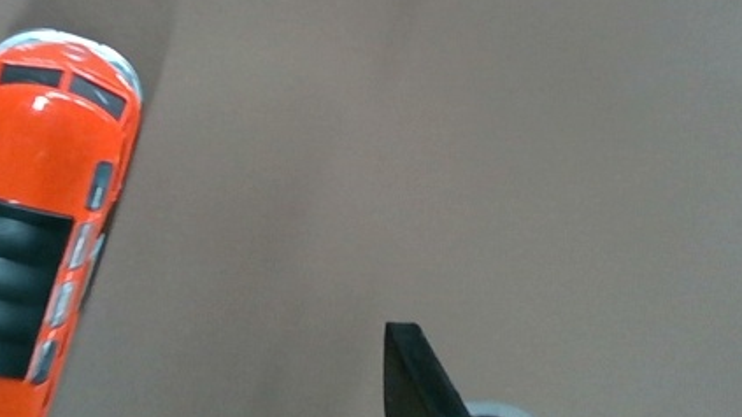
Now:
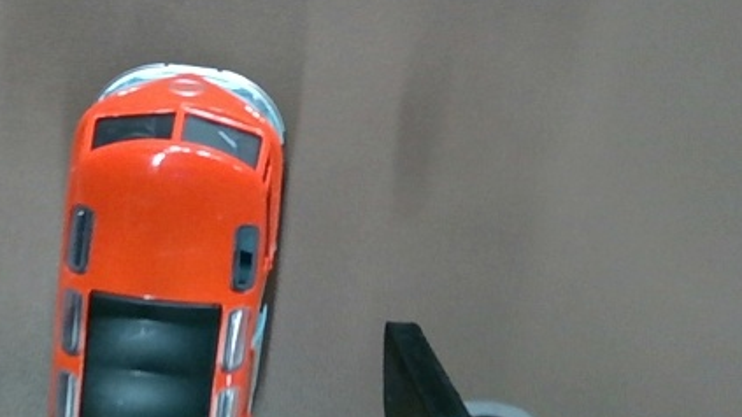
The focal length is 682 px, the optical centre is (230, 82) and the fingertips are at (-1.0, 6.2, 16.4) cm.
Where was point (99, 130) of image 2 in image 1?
[3, 72]
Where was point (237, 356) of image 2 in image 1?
[79, 259]
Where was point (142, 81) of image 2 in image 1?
[40, 41]
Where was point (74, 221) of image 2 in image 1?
out of view
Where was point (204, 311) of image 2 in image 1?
[60, 220]
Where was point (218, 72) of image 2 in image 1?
[99, 46]
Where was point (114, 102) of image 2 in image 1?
[17, 54]
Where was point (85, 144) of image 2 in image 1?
out of view
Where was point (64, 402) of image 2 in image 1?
out of view
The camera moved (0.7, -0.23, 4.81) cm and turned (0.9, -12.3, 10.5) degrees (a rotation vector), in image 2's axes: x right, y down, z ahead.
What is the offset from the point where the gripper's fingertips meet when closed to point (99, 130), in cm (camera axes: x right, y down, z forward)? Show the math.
In image 1: (3, 72)
Lens distortion: small
Without the rotation = (3, 72) rotated by (-0.9, 12.3, -10.5) degrees = (159, 110)
Shift in x = 159 − 99 = 60 px
Pixels from centre = 159 − 230 = -71 px
Depth = (focal length × move right − pixels from centre × move ahead) / shift = (682 × 0.7 − (-71) × 4.81) / 60 = (477.4 − (-341.51)) / 60 = 818.91 / 60 = 13.6 cm
Right of the camera = (x − centre x) × depth / focal length = (99 − 230) × 13.6 / 682 = -2.6 cm
Down from the camera = (y − centre y) × depth / focal length = (130 − 82) × 13.6 / 682 = 1.0 cm
Offset = (right, down, depth) − fingertips = (-2.6, 1.0, 13.6) − (-1.0, 6.2, 16.4) = (-1.6, -5.2, -2.8) cm
Would closing now pinch that exact spot? no
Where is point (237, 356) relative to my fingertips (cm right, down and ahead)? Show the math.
In image 1: (79, 259)
Lens distortion: small
Without the rotation = (79, 259) rotated by (-0.9, 12.3, -10.5) degrees = (262, 278)
Shift in y = 278 − 356 = -78 px
Pixels from centre = 278 − 82 = 196 px
Depth = (focal length × move down − pixels from centre × move ahead) / shift = (682 × (-0.23) − 196 × 4.81) / (-78) = (-156.86 − 942.76) / (-78) = -1099.62 / (-78) = 14.1 cm
Right of the camera = (x − centre x) × depth / focal length = (237 − 230) × 14.1 / 682 = 0.1 cm
Down from the camera = (y − centre y) × depth / focal length = (356 − 82) × 14.1 / 682 = 5.7 cm
Offset = (right, down, depth) − fingertips = (0.1, 5.7, 14.1) − (-1.0, 6.2, 16.4) = (1.1, -0.5, -2.3) cm
Would closing now pinch that exact spot? yes
